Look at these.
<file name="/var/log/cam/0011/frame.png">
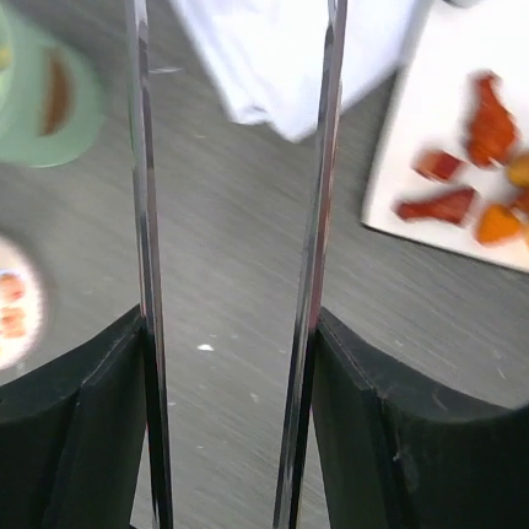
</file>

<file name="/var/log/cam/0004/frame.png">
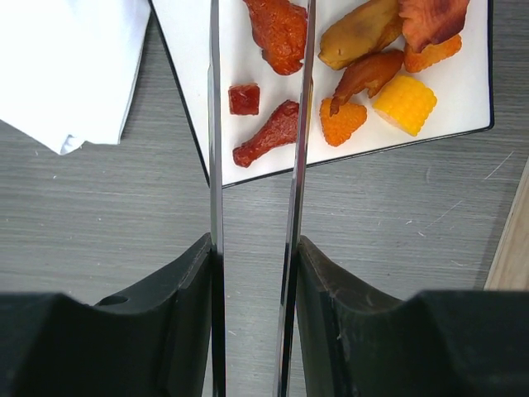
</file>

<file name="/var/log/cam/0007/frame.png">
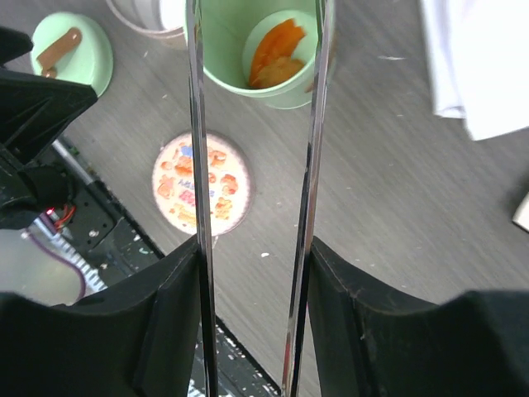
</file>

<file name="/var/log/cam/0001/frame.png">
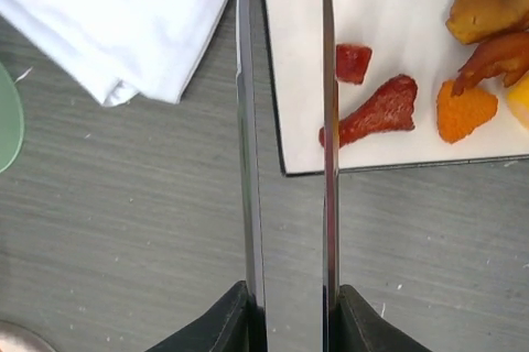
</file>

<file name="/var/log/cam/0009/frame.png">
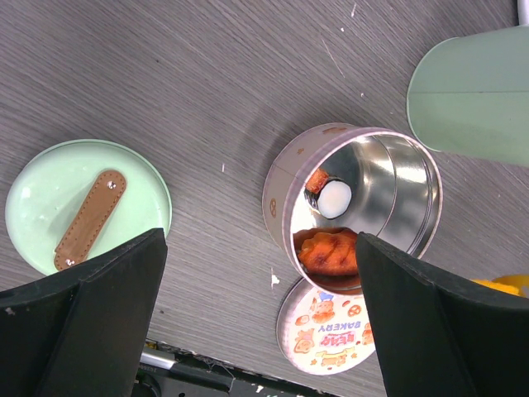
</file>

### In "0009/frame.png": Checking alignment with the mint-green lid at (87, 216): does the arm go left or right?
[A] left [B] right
[A] left

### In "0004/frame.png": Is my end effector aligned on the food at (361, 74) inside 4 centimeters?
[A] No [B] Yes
[A] No

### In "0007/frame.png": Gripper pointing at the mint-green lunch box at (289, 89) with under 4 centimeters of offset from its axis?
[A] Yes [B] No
[A] Yes

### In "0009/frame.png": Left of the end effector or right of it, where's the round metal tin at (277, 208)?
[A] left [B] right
[B] right

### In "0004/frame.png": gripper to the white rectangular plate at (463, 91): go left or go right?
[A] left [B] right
[B] right

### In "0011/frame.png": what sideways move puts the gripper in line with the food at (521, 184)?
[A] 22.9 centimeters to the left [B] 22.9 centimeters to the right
[B] 22.9 centimeters to the right

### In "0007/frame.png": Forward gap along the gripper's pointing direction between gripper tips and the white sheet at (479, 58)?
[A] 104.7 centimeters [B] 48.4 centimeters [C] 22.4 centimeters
[C] 22.4 centimeters

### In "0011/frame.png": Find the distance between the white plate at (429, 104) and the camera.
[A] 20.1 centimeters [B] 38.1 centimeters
[B] 38.1 centimeters

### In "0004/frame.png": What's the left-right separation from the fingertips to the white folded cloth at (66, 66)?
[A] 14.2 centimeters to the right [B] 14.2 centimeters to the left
[B] 14.2 centimeters to the left

